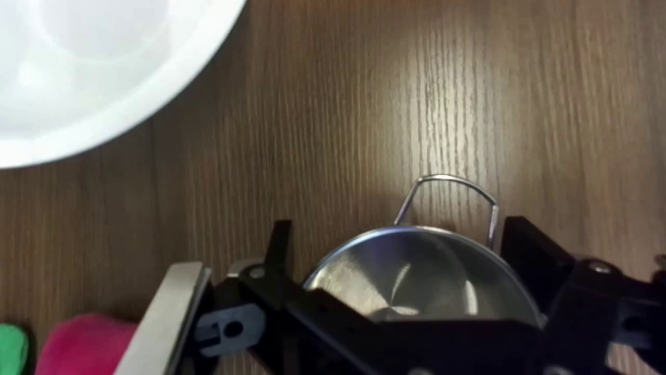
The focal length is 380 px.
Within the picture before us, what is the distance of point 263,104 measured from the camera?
214mm

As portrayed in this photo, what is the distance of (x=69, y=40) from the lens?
0.202 m

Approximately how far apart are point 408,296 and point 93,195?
18.0cm

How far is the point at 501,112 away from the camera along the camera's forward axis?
0.679ft

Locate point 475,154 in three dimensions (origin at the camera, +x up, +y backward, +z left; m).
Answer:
(0.018, -0.206, -0.077)

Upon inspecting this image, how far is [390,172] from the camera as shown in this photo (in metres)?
0.208

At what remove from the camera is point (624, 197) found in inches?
7.92

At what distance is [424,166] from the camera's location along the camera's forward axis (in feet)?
0.680

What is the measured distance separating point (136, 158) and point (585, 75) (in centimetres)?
25.0

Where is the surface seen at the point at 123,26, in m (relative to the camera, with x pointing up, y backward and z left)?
(0.086, -0.203, 0.111)

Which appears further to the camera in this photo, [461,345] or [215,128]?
[215,128]

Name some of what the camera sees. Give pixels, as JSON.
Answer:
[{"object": "cup", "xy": [427, 276]}]

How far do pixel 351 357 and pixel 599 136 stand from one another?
19.9 centimetres

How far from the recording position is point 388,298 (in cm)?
18.7

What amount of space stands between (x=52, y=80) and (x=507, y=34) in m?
0.240

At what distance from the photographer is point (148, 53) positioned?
0.200 meters

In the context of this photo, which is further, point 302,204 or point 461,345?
point 302,204
